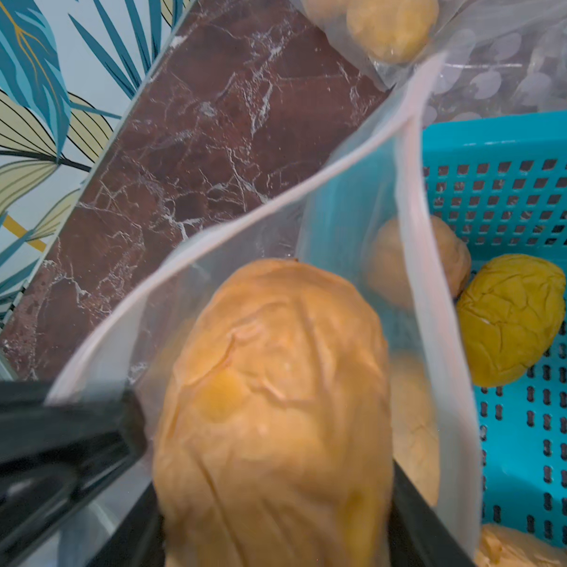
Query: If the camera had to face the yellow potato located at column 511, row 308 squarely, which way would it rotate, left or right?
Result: right
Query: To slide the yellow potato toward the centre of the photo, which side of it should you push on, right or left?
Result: right
